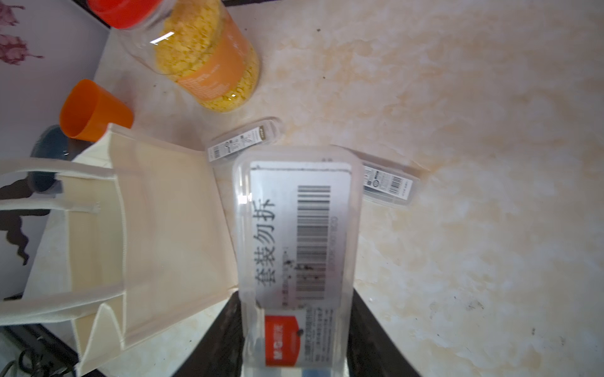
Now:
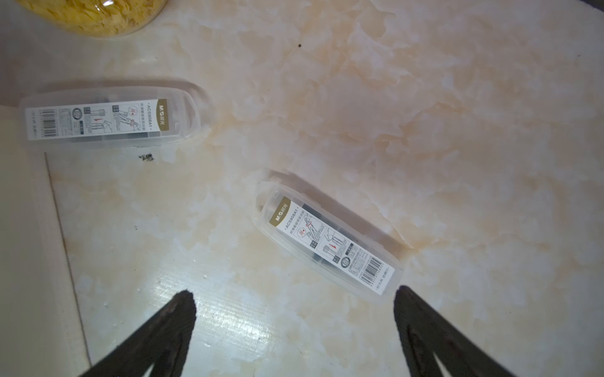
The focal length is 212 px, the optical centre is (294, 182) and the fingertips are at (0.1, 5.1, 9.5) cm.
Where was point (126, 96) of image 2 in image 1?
[245, 130]
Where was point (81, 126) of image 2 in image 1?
[229, 149]
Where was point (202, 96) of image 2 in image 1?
[278, 120]
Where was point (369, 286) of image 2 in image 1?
[396, 195]
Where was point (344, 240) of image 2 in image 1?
[371, 170]
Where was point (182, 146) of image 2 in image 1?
[272, 147]
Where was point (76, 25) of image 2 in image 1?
[224, 107]
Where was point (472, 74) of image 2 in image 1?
[442, 48]
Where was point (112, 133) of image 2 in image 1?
[241, 148]
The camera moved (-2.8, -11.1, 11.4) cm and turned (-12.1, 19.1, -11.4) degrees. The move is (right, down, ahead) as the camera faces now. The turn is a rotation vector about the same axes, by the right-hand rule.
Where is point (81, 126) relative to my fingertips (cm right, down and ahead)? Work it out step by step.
In image 1: (229, 149)
Lens distortion: small
Without the rotation = (229, 149) rotated by (12.1, -19.1, 11.4) degrees = (147, 66)
Disparity in x = 147 − 81 = 66 px
Pixels from centre = 147 − 294 = -147 px
Depth = (focal length × move right − pixels from centre × move ahead) ÷ disparity = (212 × (-2.8) − (-147) × 11.4) ÷ 66 = (-593.6 − (-1675.8)) ÷ 66 = 1082.2 ÷ 66 = 16.4 cm
Right of the camera ≈ -16.5 cm
Down from the camera ≈ -4.1 cm
Offset = (right, down, depth) − fingertips = (-16.5, -4.1, 16.4) − (0.1, 5.1, 9.5) = (-16.6, -9.2, 6.9) cm
Would closing now pinch that exact spot? no
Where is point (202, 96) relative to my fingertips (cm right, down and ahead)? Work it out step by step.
In image 1: (278, 120)
Lens distortion: small
Without the rotation = (278, 120) rotated by (12.1, -19.1, 11.4) degrees = (218, 50)
Disparity in y = 50 − 96 = -46 px
Pixels from centre = 50 − 182 = -132 px
Depth = (focal length × move down − pixels from centre × move ahead) ÷ disparity = (212 × (-11.1) − (-132) × 11.4) ÷ (-46) = (-2353.2 − (-1504.8)) ÷ (-46) = -848.4 ÷ (-46) = 18.4 cm
Right of the camera ≈ -8.1 cm
Down from the camera ≈ -7.0 cm
Offset = (right, down, depth) − fingertips = (-8.1, -7.0, 18.4) − (0.1, 5.1, 9.5) = (-8.2, -12.1, 8.9) cm
Would closing now pinch that exact spot? no
